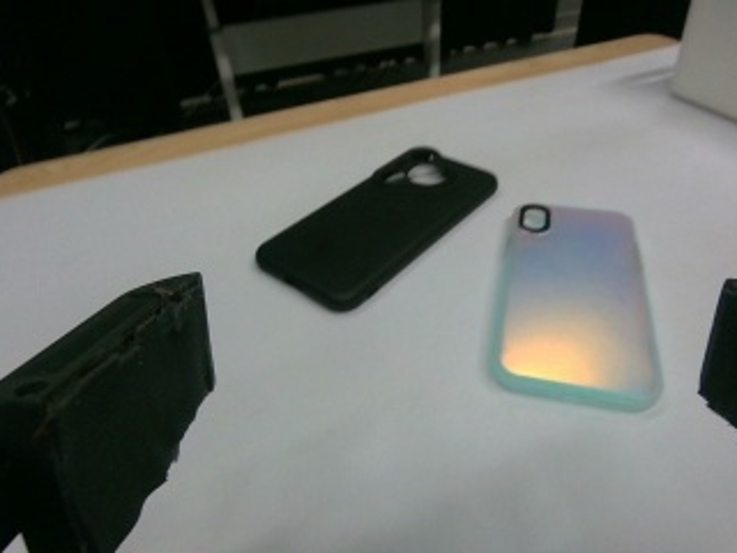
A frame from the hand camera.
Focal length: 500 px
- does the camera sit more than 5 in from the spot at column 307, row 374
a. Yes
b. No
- a.
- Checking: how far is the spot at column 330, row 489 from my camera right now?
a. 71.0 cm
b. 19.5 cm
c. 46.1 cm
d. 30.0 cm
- b.
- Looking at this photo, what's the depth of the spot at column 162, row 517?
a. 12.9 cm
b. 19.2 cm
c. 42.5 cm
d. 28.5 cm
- b.
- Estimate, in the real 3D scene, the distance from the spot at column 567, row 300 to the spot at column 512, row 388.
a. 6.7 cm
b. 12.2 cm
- a.
